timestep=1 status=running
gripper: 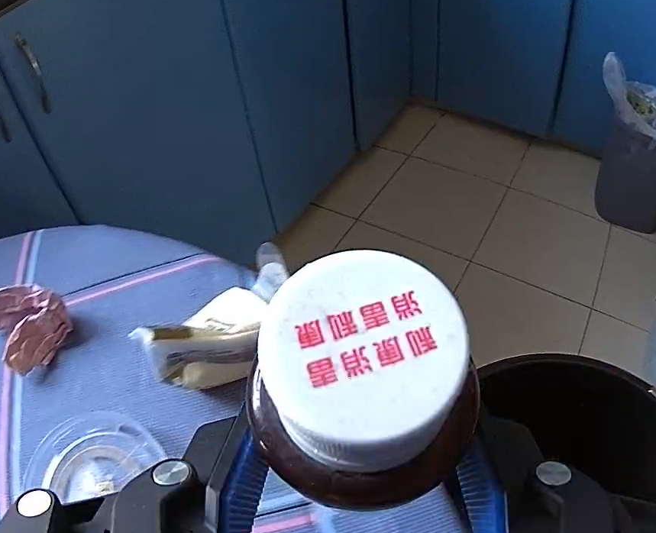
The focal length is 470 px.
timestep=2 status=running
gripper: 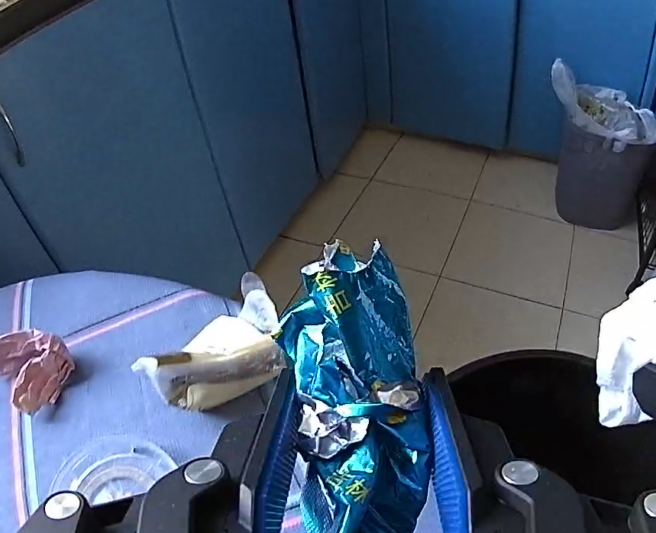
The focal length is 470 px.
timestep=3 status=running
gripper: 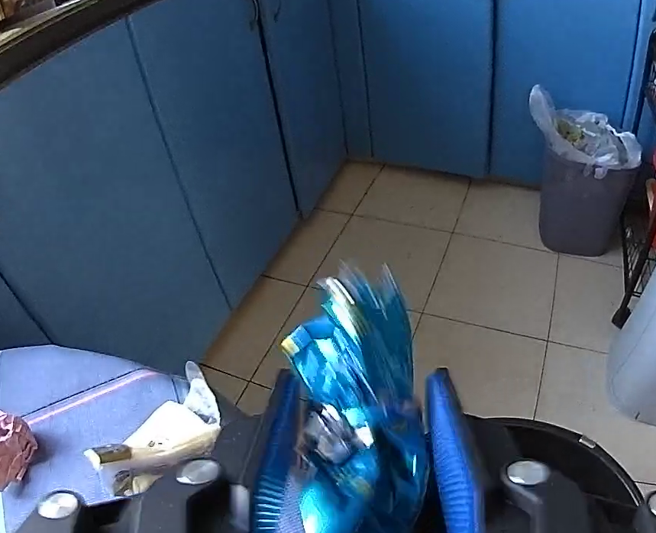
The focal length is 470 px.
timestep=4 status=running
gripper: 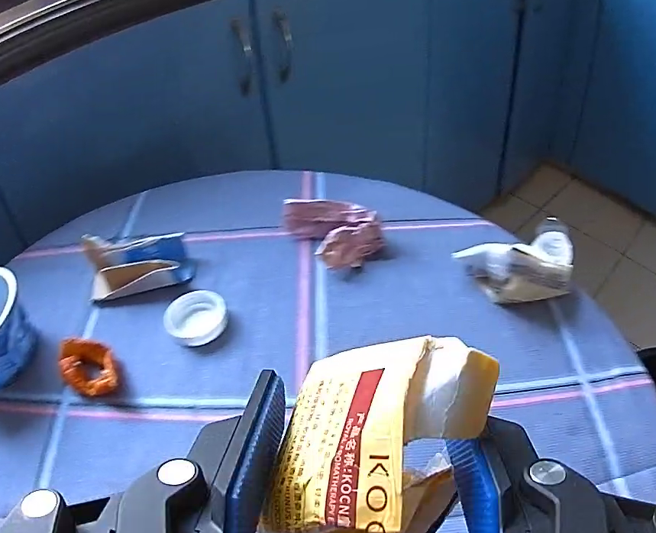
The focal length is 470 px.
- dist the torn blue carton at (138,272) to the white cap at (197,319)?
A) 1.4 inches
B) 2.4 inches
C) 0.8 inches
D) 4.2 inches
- B
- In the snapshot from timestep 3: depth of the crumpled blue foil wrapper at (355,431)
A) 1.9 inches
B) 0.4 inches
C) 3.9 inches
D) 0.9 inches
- C
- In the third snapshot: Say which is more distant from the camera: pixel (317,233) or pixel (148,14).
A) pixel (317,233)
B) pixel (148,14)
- A
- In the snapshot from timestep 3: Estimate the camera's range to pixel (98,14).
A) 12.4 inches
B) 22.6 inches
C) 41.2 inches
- B
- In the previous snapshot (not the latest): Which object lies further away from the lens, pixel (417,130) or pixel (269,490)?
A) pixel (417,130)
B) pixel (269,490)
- A
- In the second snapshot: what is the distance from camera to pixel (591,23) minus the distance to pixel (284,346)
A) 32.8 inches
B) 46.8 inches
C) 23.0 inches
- A
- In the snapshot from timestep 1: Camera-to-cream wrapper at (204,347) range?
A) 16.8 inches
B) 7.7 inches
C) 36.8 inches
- B
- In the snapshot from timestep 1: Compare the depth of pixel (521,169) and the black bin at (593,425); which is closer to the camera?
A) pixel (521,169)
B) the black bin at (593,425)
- B
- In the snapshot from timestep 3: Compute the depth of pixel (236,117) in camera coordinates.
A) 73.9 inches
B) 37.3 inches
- B
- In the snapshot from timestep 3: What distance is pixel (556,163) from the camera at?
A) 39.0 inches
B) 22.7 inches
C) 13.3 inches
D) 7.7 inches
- A
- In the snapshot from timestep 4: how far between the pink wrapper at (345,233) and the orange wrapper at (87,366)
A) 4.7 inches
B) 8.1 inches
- B
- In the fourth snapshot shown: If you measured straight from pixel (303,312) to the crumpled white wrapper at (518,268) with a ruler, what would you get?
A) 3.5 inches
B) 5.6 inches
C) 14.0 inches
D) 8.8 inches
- B
